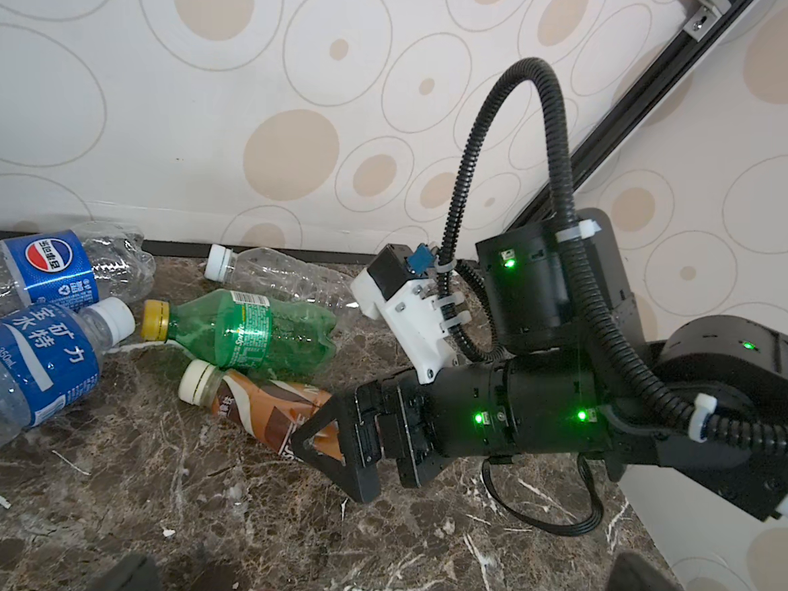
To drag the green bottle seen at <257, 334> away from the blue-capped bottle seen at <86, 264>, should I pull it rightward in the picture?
yes
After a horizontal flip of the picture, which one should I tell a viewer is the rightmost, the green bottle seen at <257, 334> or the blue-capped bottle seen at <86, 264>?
the blue-capped bottle
